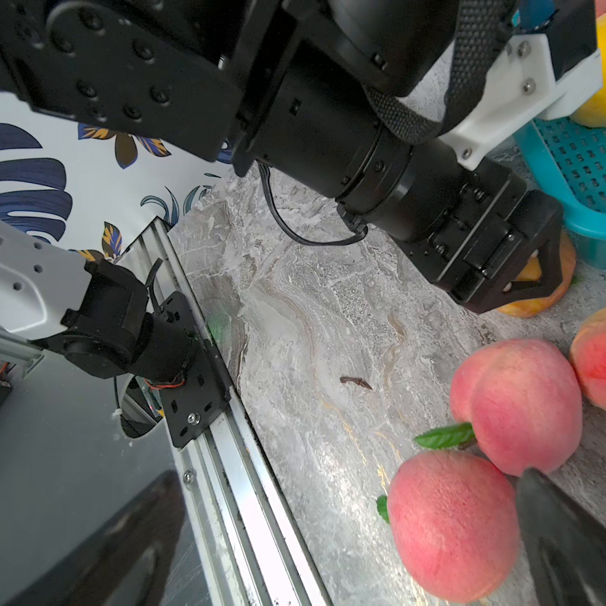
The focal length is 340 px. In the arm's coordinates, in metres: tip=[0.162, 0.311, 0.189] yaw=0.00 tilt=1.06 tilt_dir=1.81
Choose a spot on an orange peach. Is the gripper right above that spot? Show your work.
Orange peach: pixel (533, 309)
Where the gripper would land: (437, 503)
Gap right in the image ≈ 0.078 m
Gap up in the image ≈ 0.120 m
Image right, in the arm's axes = (cos(yaw), sin(yaw)) = (cos(0.00), sin(0.00)) = (1.000, 0.000)
Image up, in the arm's axes = (-sin(yaw), cos(yaw)) = (0.000, 1.000)
Move = gap right × image right + gap up × image up = 0.078 × (1.000, 0.000) + 0.120 × (0.000, 1.000) = (0.078, 0.120) m
Goal = tip + move = (0.162, 0.311) + (0.078, 0.120) = (0.240, 0.431) m
Length of the move = √(0.078² + 0.120²) = 0.143 m
Lined up (within 0.02 m)? 0.143 ≥ 0.02, so no
